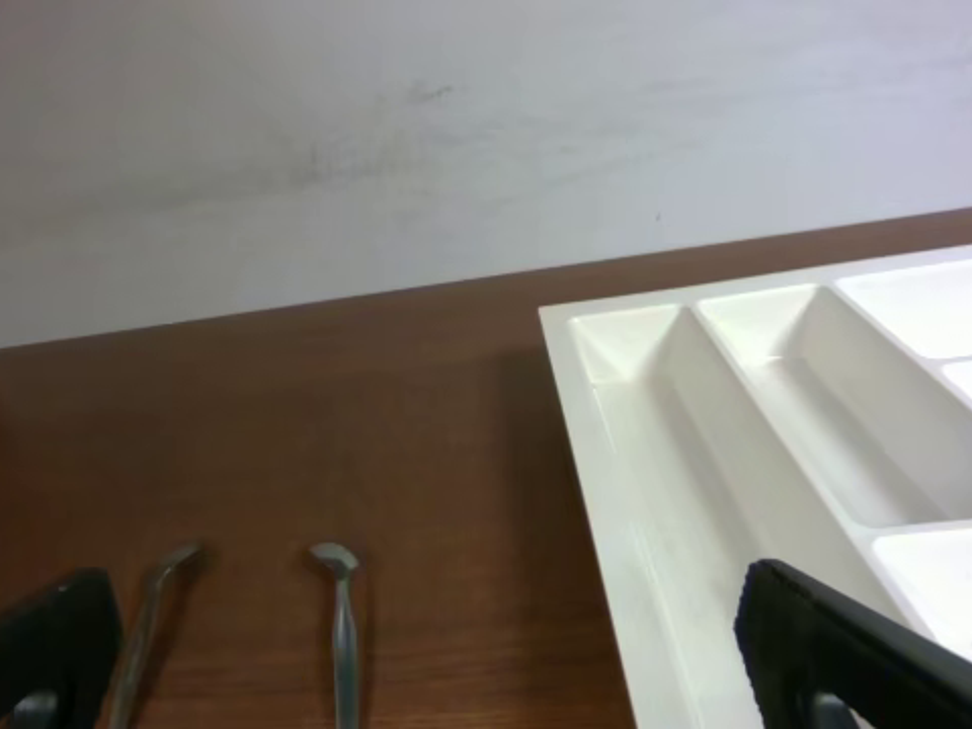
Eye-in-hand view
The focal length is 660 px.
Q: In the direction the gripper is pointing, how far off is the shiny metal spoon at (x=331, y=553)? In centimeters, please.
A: Roughly 18.8 cm
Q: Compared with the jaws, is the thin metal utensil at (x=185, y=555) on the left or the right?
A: Left
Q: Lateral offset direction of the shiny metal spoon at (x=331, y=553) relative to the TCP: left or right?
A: Left
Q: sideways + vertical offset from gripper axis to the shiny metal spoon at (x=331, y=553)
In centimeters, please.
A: 5.2 cm left, 16.1 cm down
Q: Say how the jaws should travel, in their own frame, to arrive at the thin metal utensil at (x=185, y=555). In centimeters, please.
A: 13.3 cm left, 17.4 cm down, 20.0 cm forward
